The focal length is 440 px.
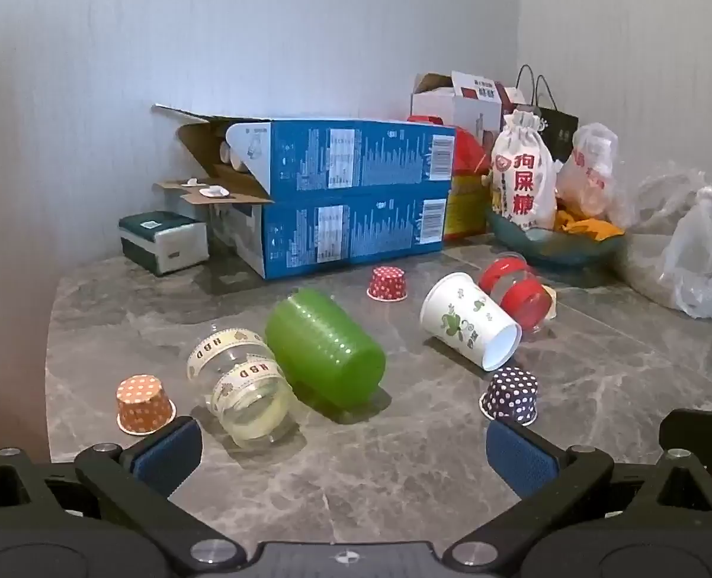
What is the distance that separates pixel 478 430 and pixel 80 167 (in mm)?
655

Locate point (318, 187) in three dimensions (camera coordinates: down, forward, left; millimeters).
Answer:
(-129, 546, 47)

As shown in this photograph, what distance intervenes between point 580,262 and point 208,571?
2.243 ft

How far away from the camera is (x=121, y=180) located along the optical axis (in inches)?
24.57

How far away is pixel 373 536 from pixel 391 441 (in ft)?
0.278

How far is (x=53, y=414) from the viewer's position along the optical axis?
0.966 feet

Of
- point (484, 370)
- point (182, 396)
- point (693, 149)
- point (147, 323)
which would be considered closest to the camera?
point (182, 396)

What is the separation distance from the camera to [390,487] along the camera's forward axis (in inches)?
10.35

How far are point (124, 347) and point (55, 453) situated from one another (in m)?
0.157

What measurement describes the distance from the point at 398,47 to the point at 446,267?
1.704 ft

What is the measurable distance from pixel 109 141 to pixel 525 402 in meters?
0.667

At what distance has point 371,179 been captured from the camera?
591mm

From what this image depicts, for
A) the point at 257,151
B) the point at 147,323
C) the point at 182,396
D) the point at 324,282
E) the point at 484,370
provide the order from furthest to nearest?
the point at 324,282
the point at 257,151
the point at 147,323
the point at 484,370
the point at 182,396

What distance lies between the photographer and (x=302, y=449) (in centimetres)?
29.2

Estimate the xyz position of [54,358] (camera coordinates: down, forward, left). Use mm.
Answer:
(66, 371, 307)

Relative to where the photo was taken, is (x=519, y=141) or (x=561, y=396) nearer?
(x=561, y=396)

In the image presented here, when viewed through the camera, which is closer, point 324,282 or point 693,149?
point 324,282

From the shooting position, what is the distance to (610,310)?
0.532 meters

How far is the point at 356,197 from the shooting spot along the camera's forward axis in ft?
1.926

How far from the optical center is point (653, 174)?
2.166 ft

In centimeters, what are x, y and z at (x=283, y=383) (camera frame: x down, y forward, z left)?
(6.5, 29.7, 5.0)

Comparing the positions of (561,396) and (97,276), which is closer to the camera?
(561,396)

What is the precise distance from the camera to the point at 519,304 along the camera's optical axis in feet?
1.437
